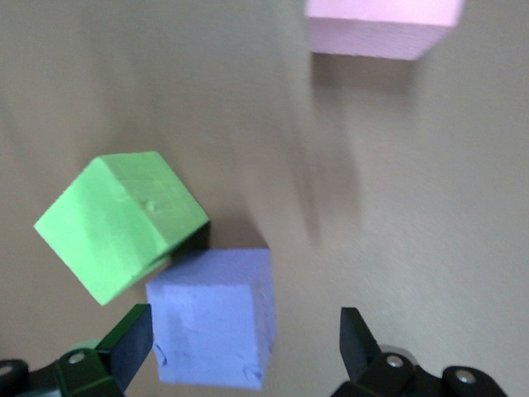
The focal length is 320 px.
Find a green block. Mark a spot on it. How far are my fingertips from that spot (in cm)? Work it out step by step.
Where the fingertips would meet: at (246, 323), depth ~ 16.4 cm
Green block: at (127, 211), depth ~ 16.5 cm
Forward = object depth - fingertip depth = 16.5 - 16.4 = 0.1 cm
Right of the fingertips ~ -6.2 cm
Down from the fingertips ~ -5.7 cm
Straight-line distance = sqrt(forward**2 + right**2 + down**2) = sqrt(0.1**2 + (-6.2)**2 + (-5.7)**2) = 8.4 cm
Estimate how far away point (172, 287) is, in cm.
16.9
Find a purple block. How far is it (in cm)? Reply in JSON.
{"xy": [212, 301], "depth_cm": 16.6}
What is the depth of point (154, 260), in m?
0.18
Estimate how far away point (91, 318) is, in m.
0.26
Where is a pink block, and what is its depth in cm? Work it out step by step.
Pixel: (395, 29)
Edges: (310, 29), (450, 29)
Span in the image = 450 - 310 = 140 px
Physical span ~ 5.9 cm
Depth = focal length * physical span / span in the image = 320 * 5.9 / 140 = 13.5 cm
